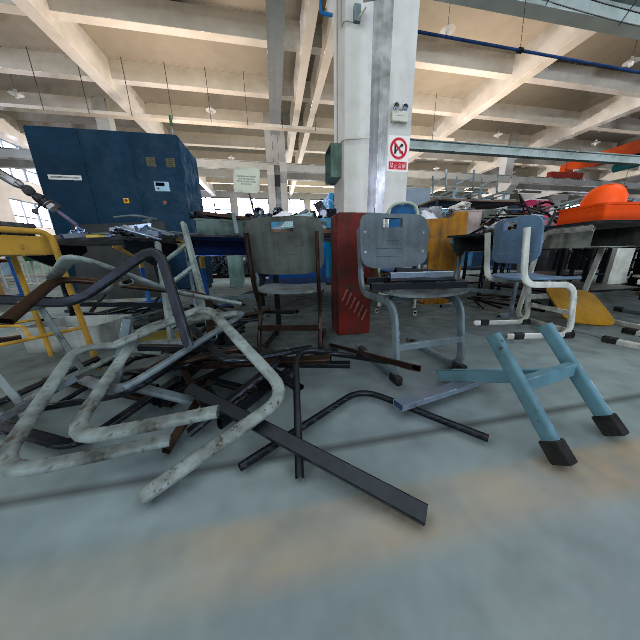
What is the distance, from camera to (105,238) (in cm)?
154.2

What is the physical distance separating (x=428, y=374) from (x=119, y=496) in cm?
118.5

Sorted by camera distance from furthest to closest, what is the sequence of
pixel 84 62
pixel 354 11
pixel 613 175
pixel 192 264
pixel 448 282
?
pixel 613 175
pixel 84 62
pixel 354 11
pixel 192 264
pixel 448 282

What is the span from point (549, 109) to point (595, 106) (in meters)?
1.95

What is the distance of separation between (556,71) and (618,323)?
12.60 meters

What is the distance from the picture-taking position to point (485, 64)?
306.85 inches

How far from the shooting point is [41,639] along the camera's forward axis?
1.189 feet

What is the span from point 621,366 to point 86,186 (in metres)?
5.73

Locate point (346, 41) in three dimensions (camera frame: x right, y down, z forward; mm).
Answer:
(348, -3660, 3045)

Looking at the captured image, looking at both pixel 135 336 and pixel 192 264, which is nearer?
pixel 135 336

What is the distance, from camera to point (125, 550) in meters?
0.47

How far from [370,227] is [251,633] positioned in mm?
1359

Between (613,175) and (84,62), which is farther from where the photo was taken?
(613,175)

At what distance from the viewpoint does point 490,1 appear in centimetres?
399.8

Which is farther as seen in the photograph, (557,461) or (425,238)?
(425,238)

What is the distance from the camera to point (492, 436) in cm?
74.4

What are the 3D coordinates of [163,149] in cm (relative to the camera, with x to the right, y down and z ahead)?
(-227.3, -247.7, 336.6)

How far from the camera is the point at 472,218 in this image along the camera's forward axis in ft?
9.52

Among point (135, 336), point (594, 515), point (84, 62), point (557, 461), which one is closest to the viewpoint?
point (594, 515)

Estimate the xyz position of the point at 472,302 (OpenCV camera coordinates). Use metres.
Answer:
(1.819, -0.209, 2.765)

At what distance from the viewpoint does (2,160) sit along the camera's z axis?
10037 millimetres

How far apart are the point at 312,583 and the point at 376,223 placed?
132.6 cm

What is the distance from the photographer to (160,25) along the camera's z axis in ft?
20.03
